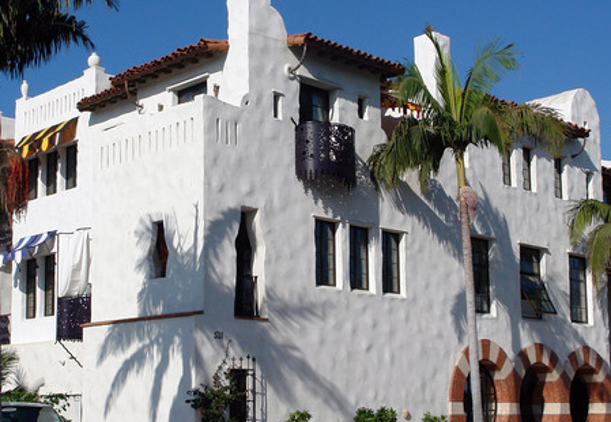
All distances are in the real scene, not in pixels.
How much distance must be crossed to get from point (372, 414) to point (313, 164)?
6.65 m

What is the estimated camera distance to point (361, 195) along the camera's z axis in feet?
101

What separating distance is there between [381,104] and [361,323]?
6586 mm

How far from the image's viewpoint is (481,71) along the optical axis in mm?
28742

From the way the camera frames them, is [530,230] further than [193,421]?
Yes

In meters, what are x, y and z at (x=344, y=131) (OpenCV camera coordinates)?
(1.03, -2.09, 30.03)

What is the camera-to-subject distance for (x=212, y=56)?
29.9m

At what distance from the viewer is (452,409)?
107ft

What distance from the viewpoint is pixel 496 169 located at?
3575 cm

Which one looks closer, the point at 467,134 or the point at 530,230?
the point at 467,134

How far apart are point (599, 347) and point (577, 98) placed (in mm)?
8454

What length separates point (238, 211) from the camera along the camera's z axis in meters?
27.7

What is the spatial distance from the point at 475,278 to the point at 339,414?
23.6ft

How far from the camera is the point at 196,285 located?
87.8 feet

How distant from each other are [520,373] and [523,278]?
3.15 metres

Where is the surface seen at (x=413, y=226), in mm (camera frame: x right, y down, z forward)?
(3012, 431, 32248)

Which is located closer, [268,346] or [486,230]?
[268,346]

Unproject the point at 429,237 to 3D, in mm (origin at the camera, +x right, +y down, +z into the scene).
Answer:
(3527, 749, 32805)

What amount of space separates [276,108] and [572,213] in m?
13.5

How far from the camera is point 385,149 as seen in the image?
30.6 m

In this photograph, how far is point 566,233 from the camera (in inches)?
1507
